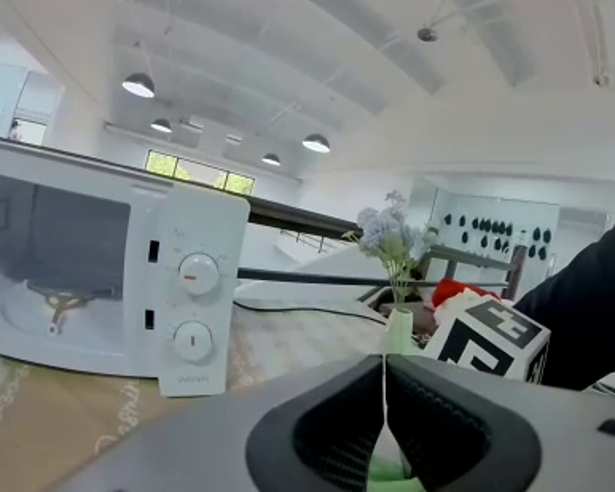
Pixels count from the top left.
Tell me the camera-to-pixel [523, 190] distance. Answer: 302 centimetres.
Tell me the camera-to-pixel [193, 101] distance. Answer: 504 centimetres.
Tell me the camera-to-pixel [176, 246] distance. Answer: 24 centimetres.
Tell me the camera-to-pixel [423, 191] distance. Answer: 456 centimetres.
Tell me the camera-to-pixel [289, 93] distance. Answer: 446 centimetres.
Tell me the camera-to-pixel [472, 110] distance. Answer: 267 centimetres.
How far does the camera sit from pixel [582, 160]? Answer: 141 centimetres.
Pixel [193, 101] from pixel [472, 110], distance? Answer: 566 centimetres.
